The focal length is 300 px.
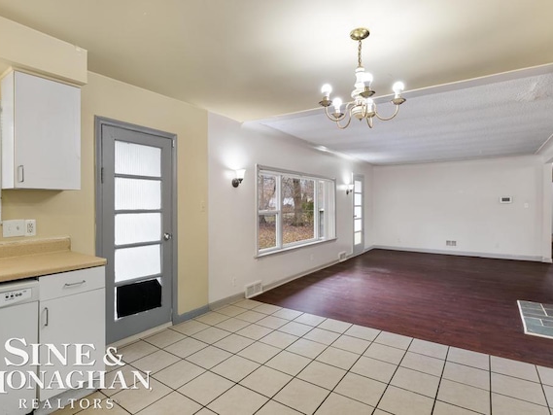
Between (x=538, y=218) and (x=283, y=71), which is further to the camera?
(x=538, y=218)

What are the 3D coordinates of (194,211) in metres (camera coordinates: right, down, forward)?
(-0.94, 0.04, 3.53)

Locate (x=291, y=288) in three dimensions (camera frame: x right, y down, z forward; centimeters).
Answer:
(23, 126, 477)

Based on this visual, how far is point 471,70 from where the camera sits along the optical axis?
247cm

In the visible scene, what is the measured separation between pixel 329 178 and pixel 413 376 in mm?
4480

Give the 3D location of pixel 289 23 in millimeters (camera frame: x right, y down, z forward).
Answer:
(79, -1131, 1873)

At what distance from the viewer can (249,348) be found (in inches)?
110

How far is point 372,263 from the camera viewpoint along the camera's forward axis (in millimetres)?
6632

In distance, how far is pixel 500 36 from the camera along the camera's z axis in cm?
196

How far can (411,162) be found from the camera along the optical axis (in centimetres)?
802

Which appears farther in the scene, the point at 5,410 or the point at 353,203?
the point at 353,203

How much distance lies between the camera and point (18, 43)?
1.96 metres

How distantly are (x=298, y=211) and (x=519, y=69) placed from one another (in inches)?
151

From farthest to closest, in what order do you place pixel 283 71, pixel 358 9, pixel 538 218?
pixel 538 218, pixel 283 71, pixel 358 9

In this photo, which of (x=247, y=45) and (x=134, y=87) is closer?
(x=247, y=45)

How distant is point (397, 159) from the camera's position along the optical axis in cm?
755

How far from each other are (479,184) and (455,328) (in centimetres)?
545

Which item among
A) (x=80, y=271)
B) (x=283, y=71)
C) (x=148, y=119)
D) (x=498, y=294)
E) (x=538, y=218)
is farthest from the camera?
(x=538, y=218)

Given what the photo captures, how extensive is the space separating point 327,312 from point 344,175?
398 cm

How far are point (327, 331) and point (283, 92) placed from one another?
2.48 meters

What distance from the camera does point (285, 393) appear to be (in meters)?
2.14

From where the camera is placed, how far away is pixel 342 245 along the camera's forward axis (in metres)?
6.88

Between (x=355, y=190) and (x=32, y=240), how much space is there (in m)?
6.73
